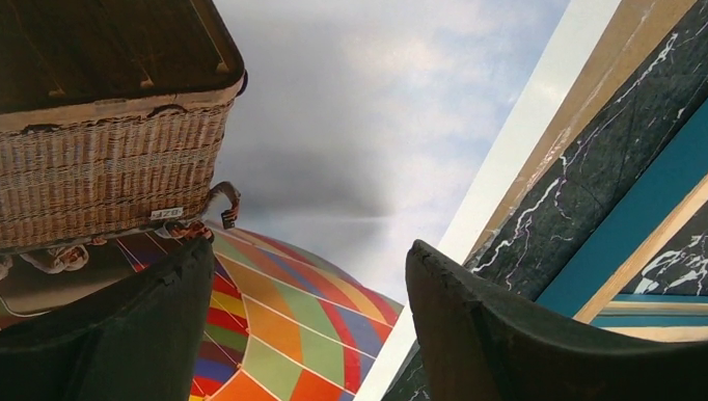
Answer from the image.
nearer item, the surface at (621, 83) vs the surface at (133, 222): The surface at (133, 222)
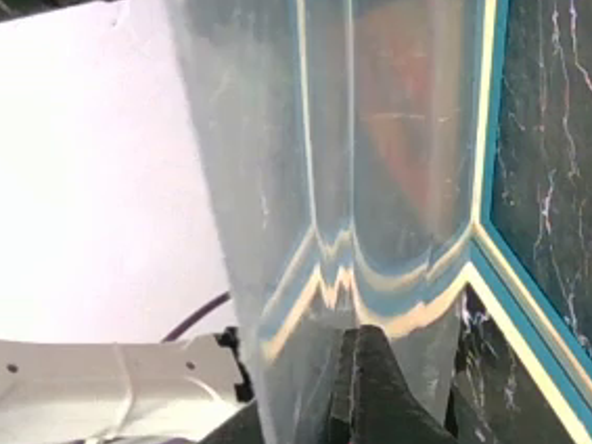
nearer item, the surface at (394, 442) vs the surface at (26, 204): The surface at (394, 442)
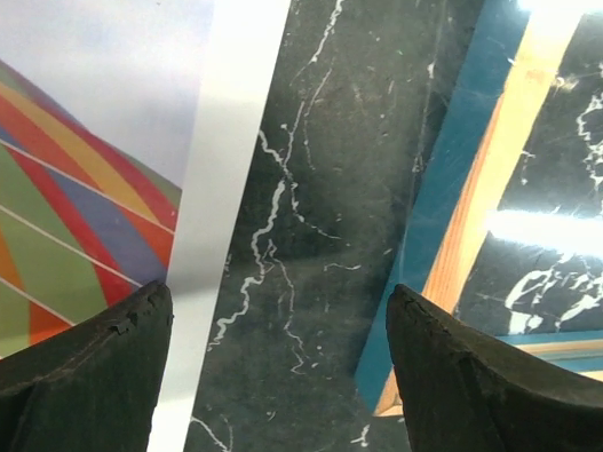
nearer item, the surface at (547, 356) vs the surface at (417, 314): The surface at (417, 314)
